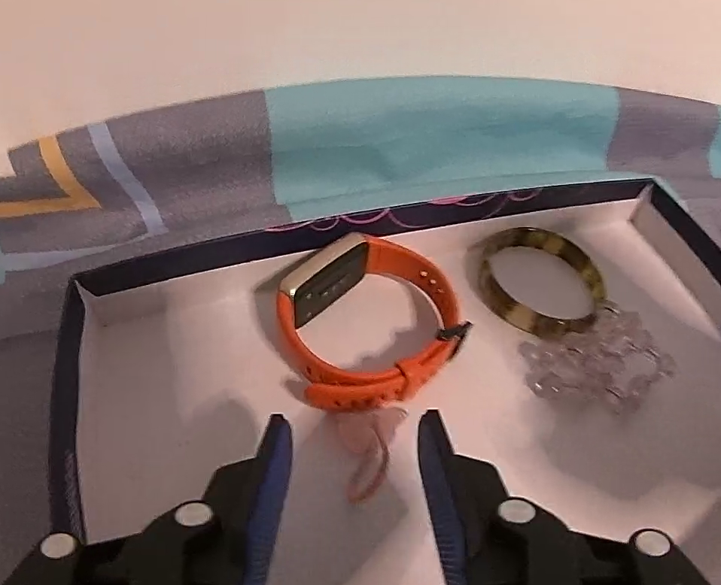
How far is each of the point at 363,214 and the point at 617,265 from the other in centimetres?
13.9

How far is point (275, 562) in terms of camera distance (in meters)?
0.118

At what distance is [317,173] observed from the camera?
25.1 centimetres

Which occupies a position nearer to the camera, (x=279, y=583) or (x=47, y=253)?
(x=279, y=583)

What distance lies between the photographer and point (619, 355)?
6.05 inches

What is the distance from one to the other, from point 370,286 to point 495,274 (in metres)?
0.058

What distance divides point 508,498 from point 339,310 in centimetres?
11.3

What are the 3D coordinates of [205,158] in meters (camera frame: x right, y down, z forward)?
(-0.080, -0.070, 0.223)

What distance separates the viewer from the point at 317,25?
0.212 metres

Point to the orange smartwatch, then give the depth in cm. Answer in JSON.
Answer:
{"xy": [367, 326], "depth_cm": 17.8}

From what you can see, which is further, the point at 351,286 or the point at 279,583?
the point at 351,286

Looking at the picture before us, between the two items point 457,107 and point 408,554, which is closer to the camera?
point 408,554

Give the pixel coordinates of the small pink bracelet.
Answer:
(367, 459)

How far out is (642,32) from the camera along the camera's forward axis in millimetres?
262

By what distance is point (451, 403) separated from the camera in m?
0.159

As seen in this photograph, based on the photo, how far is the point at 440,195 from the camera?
7.51 inches

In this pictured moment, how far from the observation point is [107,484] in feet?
0.413

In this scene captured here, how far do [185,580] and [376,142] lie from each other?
0.233m

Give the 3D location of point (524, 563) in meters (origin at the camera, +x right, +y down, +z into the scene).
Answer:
(0.027, 0.044, 0.063)
